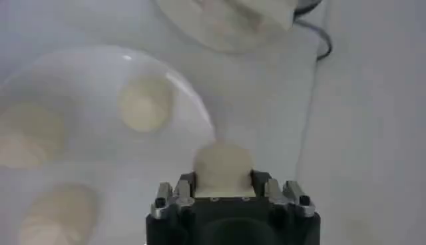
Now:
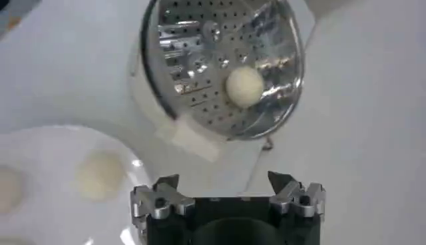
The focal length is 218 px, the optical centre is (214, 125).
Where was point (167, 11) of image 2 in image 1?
out of view
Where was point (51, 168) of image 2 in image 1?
[92, 101]
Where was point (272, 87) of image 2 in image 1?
out of view
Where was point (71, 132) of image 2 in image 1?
[101, 51]
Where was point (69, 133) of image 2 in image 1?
[99, 52]
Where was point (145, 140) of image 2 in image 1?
[188, 57]
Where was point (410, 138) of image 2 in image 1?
out of view
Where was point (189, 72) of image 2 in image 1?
out of view
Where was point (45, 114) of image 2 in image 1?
[66, 39]
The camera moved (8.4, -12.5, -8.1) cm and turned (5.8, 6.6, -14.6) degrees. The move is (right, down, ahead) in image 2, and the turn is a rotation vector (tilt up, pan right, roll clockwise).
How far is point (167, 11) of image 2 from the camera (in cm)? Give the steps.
Same point in image 1: out of view, so can't triangulate
Depth by eye: about 34.8 cm
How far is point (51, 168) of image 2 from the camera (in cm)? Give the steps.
Same point in image 1: (92, 101)
Lens distortion: small
Corrected for the turn = (92, 101) rotated by (-5.8, -6.6, 14.6) degrees = (67, 87)
Parallax in y = 87 - 168 = -81 px
Pixels from centre = 87 - 125 = -38 px
Depth = (focal length * move down - pixels from centre * move ahead) / parallax = (218 * (-12.5) - (-38) * (-8.1)) / (-81) = (-2725 - 307.8) / (-81) = -3032.8 / (-81) = 37.4 cm
